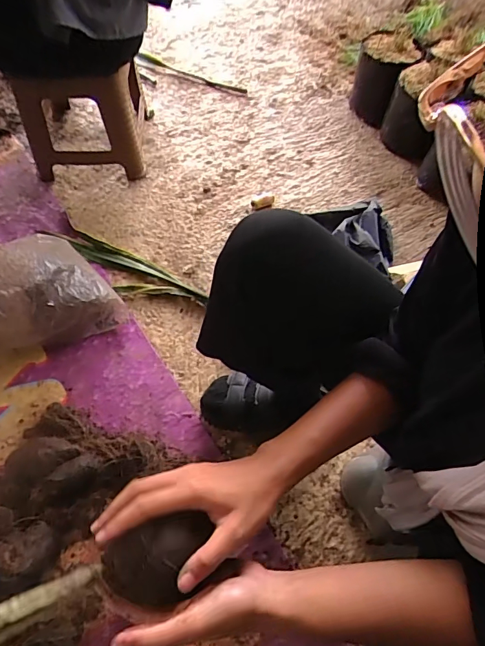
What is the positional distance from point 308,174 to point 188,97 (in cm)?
41.8

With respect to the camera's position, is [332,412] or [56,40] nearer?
[332,412]

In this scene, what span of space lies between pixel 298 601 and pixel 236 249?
0.332m

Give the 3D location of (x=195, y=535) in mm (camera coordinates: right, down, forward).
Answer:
(-36, 165, 333)

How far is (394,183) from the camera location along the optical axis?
1.058 m

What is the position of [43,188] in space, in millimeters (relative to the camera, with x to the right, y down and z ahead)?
(-462, -310, 991)

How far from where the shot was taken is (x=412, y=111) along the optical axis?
1.034 meters

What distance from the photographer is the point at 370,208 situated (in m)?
0.956

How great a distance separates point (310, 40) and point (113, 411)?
124.0 centimetres

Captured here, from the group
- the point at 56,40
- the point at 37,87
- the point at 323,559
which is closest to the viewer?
the point at 323,559

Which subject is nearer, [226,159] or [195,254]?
[195,254]

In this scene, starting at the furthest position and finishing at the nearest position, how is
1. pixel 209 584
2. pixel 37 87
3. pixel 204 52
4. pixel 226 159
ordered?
pixel 204 52
pixel 226 159
pixel 37 87
pixel 209 584

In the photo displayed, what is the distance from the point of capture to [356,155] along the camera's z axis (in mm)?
1106

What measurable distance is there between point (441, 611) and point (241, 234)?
379 millimetres

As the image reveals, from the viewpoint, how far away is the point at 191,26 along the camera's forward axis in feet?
4.337

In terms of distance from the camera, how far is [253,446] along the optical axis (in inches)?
29.69

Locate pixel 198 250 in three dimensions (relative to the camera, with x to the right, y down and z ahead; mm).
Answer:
(-97, -158, 937)

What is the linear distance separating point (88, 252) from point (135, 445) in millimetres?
425

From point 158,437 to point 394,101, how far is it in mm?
926

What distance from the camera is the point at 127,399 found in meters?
0.777

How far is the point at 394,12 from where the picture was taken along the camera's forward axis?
138.8 cm

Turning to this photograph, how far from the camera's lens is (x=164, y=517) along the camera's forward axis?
33.4 centimetres

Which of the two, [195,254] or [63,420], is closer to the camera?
[63,420]
